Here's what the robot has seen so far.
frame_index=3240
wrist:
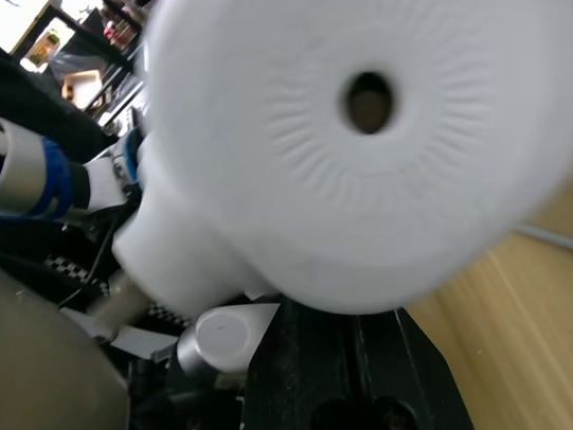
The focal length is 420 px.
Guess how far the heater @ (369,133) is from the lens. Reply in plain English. About 5.9 cm from the camera.
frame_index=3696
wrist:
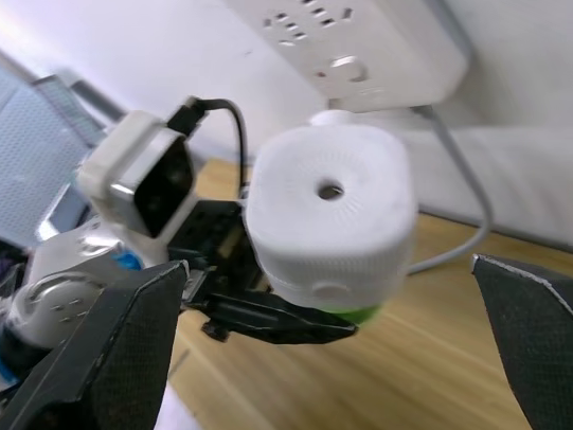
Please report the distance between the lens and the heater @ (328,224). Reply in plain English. It's about 11.9 cm away.
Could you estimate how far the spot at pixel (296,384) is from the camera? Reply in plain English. The camera is 36.8 cm from the spot at pixel (296,384).
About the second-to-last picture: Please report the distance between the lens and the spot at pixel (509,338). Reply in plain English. Roughly 28.5 cm from the viewpoint.
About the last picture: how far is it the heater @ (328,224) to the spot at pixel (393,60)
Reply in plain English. Approximately 11.9 cm.
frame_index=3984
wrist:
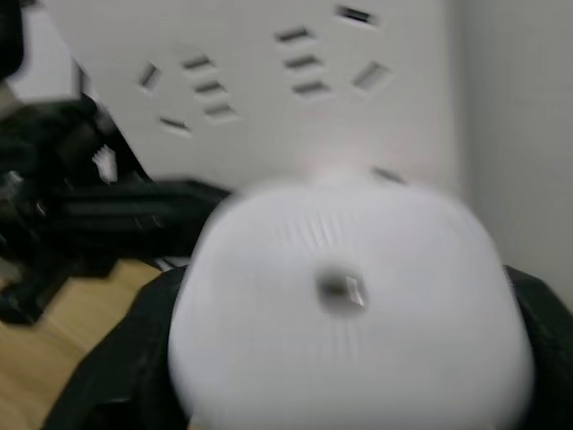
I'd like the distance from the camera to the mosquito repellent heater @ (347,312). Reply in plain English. Estimated at 6.5 cm.
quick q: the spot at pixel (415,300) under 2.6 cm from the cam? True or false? False.
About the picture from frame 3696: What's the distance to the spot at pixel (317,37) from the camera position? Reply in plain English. 21.5 cm.
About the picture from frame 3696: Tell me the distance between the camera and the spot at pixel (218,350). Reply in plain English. That's 45.7 cm.
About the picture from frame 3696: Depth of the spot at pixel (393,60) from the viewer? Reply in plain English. It's roughly 20.0 cm from the lens.
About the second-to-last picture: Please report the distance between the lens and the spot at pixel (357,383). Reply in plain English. Roughly 33.1 cm from the viewpoint.
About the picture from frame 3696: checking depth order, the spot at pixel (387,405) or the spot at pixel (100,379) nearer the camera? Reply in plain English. Pretty sure it's the spot at pixel (100,379).
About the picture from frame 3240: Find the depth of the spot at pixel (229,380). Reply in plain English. Approximately 45.3 cm.
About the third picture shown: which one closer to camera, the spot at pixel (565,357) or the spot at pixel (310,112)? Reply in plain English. Should be the spot at pixel (565,357).
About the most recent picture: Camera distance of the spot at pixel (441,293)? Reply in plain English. I'd say 6.5 cm.
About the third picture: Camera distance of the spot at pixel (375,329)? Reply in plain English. Roughly 6.2 cm.
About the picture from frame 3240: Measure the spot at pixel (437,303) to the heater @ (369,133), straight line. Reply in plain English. 30.4 cm or so.
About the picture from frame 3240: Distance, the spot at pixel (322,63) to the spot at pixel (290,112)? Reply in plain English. Straight line: 0.8 cm.
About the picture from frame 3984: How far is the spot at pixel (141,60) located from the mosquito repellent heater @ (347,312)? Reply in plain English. approx 7.0 cm
